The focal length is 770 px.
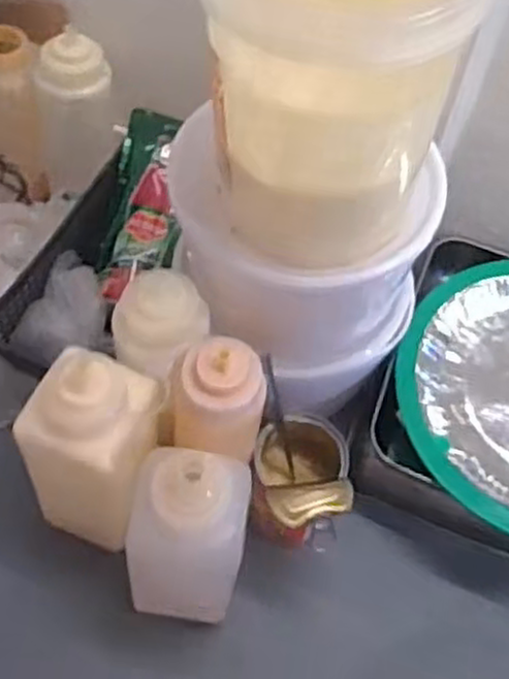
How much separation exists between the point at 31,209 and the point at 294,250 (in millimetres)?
357

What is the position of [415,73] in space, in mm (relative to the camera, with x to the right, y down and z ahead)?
(85, -141, 386)

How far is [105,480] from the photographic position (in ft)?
1.785

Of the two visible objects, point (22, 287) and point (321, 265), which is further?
point (22, 287)

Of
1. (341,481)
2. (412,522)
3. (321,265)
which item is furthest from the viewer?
(412,522)

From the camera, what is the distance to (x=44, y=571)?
25.06 inches

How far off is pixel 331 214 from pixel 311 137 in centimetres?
10.0

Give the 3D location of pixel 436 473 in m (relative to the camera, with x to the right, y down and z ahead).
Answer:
(0.149, 0.104, 0.649)

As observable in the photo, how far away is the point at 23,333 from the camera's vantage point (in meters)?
0.710

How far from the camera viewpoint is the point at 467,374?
0.700m

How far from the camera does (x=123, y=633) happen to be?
657 millimetres

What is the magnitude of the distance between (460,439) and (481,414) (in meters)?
0.034

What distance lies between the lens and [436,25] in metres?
0.369

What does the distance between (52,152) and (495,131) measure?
18.08 inches

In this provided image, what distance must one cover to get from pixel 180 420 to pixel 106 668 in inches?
7.78

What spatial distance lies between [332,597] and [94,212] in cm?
42.1

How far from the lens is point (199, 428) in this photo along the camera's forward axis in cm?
63.0

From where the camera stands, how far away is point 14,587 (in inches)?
24.61

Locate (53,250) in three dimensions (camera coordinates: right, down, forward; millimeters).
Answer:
(-186, -87, 716)

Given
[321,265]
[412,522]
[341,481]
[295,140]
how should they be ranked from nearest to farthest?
1. [295,140]
2. [321,265]
3. [341,481]
4. [412,522]

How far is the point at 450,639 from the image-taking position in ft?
2.173

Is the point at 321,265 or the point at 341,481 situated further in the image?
the point at 341,481
